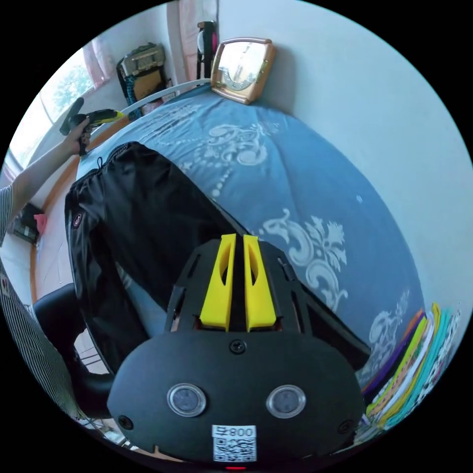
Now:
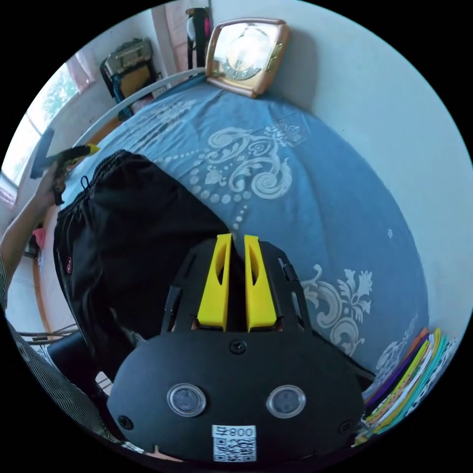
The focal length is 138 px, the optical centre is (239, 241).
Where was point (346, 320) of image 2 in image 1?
[321, 263]
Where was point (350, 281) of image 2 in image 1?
[318, 226]
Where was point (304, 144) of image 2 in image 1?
[281, 134]
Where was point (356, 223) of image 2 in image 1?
[322, 185]
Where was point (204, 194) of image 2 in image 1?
[202, 162]
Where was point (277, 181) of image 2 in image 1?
[255, 155]
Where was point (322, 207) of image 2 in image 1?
[291, 172]
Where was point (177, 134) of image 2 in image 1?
[185, 127]
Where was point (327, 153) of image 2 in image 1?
[300, 140]
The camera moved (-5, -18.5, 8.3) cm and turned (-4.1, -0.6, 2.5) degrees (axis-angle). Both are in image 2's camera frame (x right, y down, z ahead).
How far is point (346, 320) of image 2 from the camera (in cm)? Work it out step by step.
Match in image 1: (321, 263)
Lens distortion: too large to triangulate
Depth ~ 26.4 cm
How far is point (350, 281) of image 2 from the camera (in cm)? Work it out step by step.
Match in image 1: (318, 226)
Lens distortion: too large to triangulate
Depth ~ 28.4 cm
